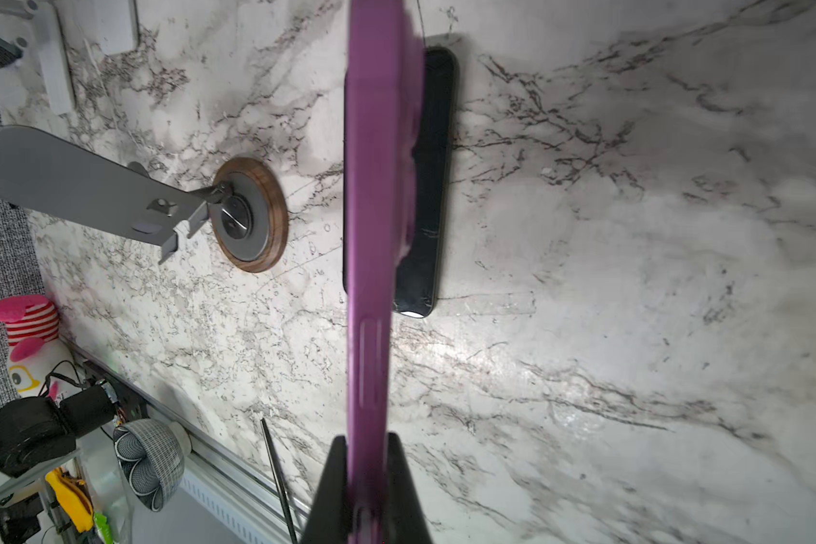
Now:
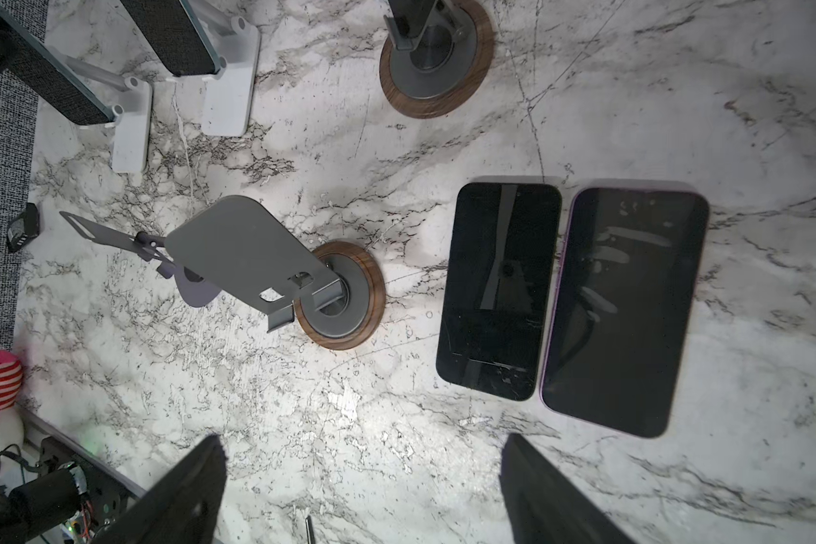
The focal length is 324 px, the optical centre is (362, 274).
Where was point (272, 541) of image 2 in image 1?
[242, 437]
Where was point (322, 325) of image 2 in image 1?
[237, 249]
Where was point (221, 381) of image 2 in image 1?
[180, 308]
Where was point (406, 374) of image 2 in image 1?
[315, 291]
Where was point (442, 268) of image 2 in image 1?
[332, 174]
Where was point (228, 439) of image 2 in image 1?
[196, 358]
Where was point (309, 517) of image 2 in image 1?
[263, 419]
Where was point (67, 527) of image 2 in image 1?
[115, 424]
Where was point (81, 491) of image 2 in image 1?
[113, 400]
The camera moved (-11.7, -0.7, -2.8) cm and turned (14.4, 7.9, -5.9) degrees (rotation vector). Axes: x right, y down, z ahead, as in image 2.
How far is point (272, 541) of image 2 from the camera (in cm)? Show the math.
Match in image 1: (242, 437)
Lens distortion: small, but non-square pixels can throw off triangulation
Depth: about 32.9 cm
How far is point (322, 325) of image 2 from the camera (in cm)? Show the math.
Match in image 1: (237, 249)
Lens distortion: small
Corrected for the turn = (237, 249) rotated by (-14.4, -7.9, 5.9) degrees = (180, 316)
Shift in x = 180 - 322 = -142 px
Pixels from centre = 180 - 362 = -182 px
Depth = (focal length * move right - pixels from centre * move ahead) / shift = (324 * (-11.7) - (-182) * (-2.8)) / (-142) = (-3790.8 - 509.6) / (-142) = -4300.4 / (-142) = 30.3 cm
